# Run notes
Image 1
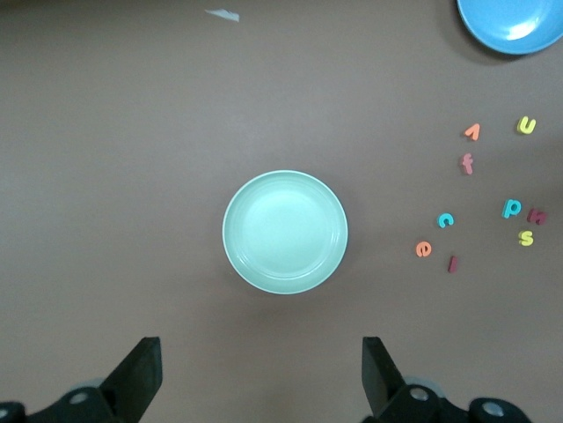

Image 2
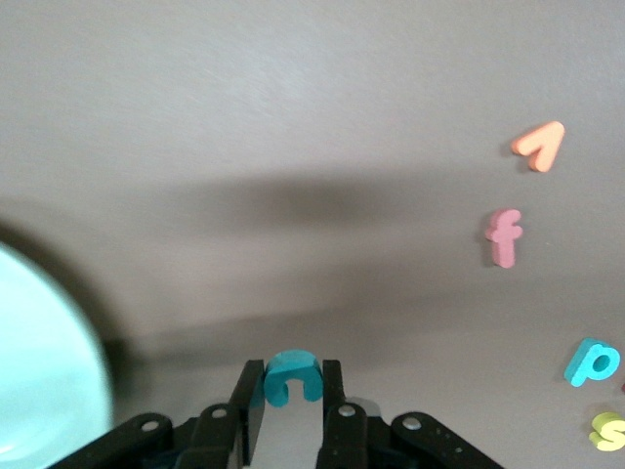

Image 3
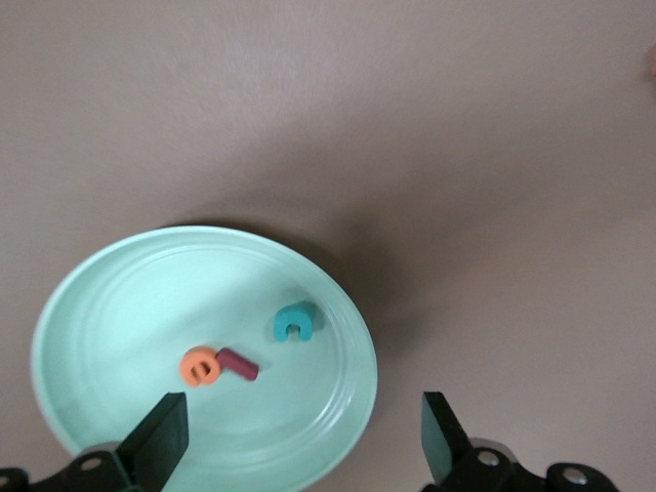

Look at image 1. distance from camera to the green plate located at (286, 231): 55.6 centimeters.
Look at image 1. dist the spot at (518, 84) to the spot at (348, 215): 34.6 centimeters.
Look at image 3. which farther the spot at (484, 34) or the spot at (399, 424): The spot at (399, 424).
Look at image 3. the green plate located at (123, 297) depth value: 23.3 centimeters.
